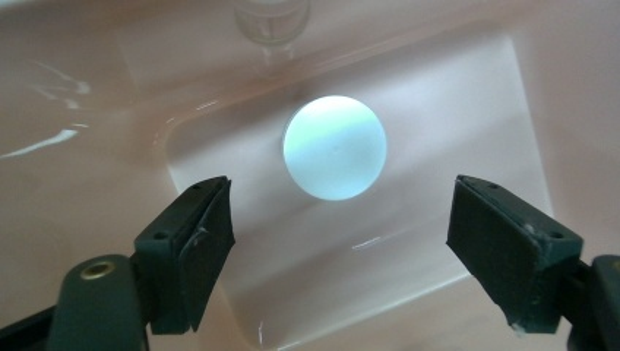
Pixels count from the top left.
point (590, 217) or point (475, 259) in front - Point (475, 259).
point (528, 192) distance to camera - 19.2cm.
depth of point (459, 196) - 9.4cm.
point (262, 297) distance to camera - 18.3cm.
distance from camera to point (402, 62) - 17.2cm.
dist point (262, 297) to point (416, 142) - 12.5cm.
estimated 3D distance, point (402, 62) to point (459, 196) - 10.3cm.
